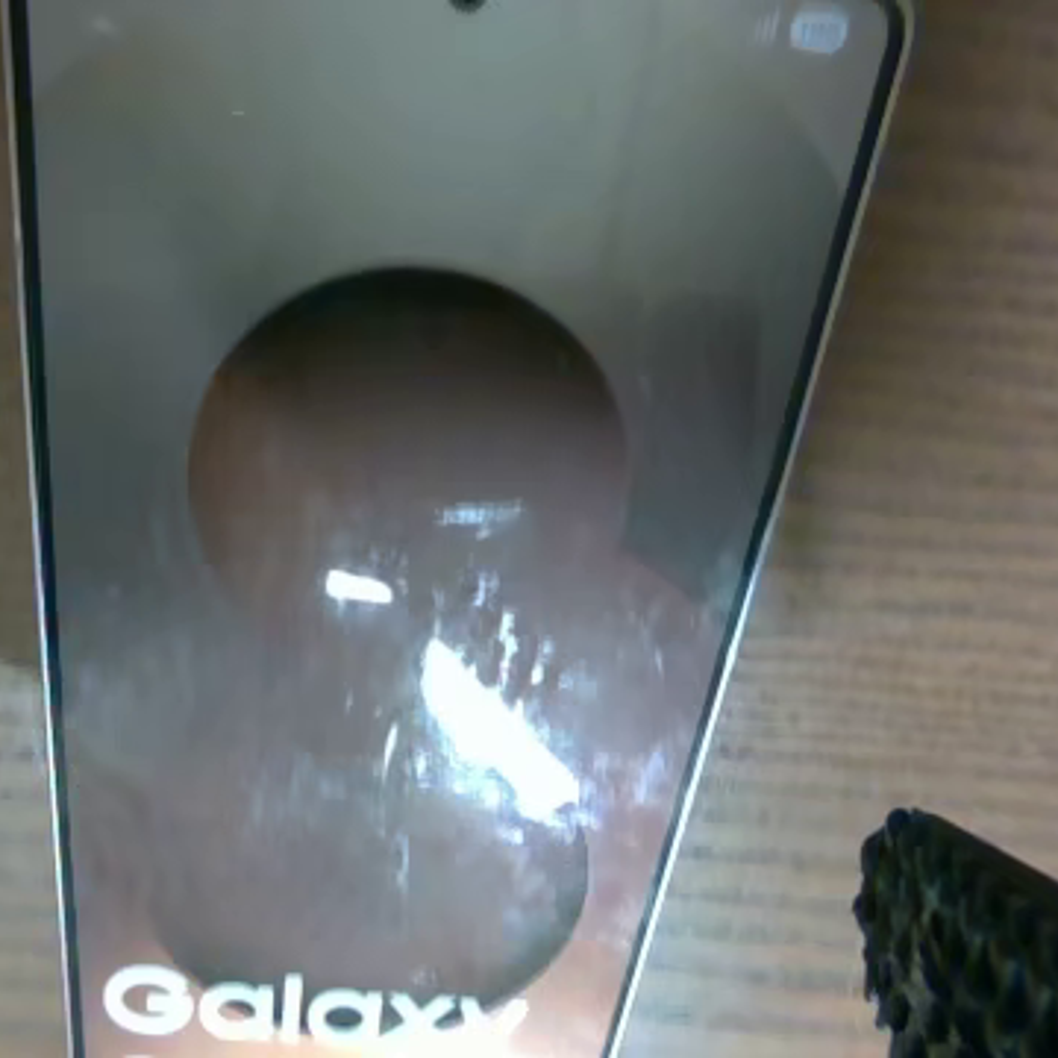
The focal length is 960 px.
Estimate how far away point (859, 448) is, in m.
0.109
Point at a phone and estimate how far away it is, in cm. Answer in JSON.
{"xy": [439, 233], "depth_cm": 9.1}
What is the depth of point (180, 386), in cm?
9.6
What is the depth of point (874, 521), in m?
0.113
